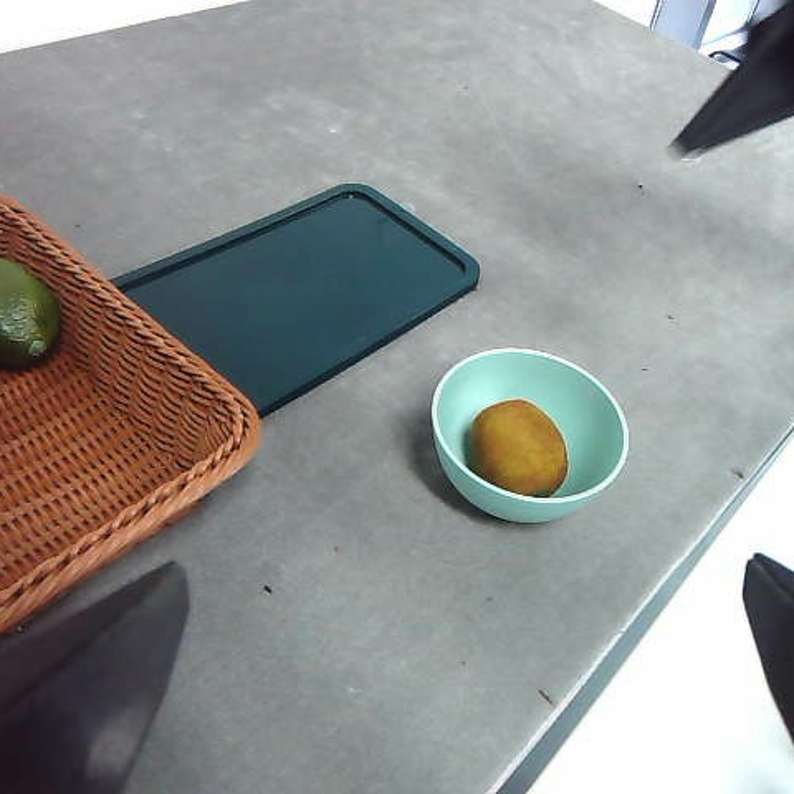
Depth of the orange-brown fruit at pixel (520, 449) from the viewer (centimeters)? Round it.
45
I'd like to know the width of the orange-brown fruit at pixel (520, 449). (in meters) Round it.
0.06
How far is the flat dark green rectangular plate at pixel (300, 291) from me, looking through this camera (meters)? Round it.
0.57
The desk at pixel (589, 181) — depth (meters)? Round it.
0.76
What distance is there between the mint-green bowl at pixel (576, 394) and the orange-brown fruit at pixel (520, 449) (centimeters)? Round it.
7
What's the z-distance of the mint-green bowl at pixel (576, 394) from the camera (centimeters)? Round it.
49
